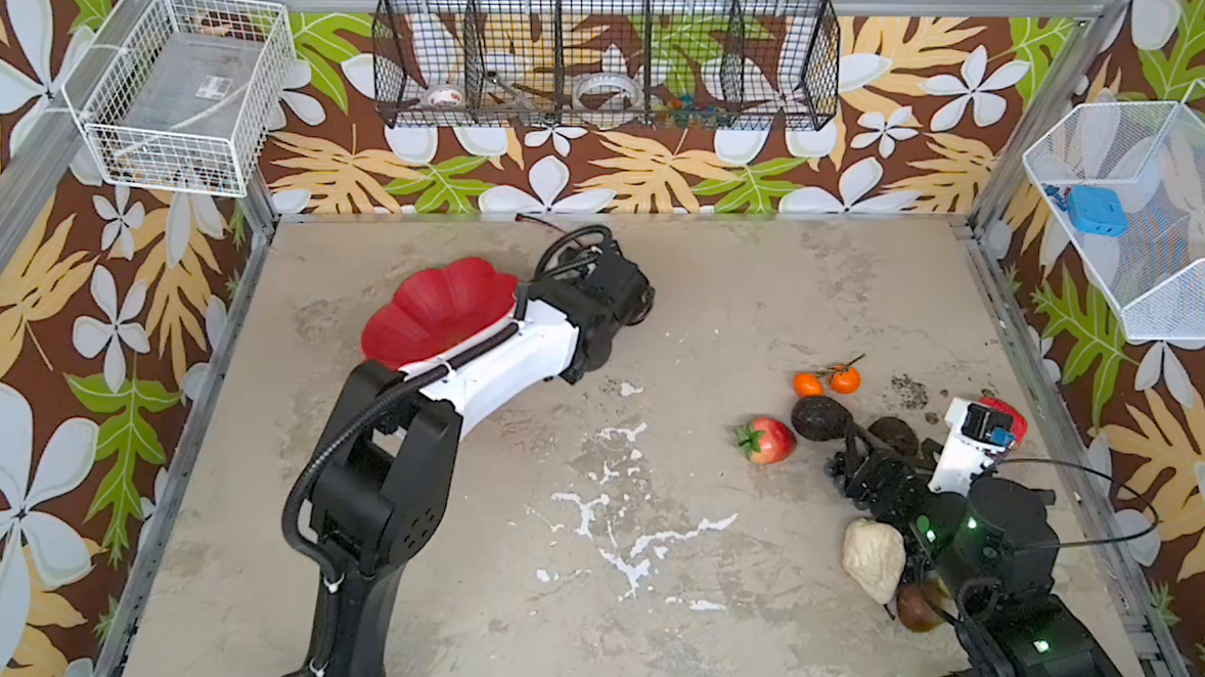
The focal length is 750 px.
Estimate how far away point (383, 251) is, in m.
1.19
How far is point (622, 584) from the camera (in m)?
0.86
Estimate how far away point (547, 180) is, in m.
1.21
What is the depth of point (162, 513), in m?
0.96
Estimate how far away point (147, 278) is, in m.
0.94
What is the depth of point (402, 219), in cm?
126.9
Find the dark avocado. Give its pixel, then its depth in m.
(819, 418), 0.943 m
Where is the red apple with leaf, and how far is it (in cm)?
(764, 441), 93.1 cm
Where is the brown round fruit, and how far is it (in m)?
(919, 612), 0.804 m
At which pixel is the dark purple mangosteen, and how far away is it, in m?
(894, 431), 0.932 m
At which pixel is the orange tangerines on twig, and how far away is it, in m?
(844, 378), 1.012 m
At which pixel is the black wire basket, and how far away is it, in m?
(673, 47), 0.993 m
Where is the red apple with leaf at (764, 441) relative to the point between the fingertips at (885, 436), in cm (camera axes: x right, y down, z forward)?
-9.9, 3.0, 12.7
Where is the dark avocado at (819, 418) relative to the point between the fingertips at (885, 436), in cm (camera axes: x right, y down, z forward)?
-2.7, 0.4, 13.9
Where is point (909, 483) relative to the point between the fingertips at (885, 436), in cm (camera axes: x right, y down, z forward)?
-2.0, 2.3, -10.8
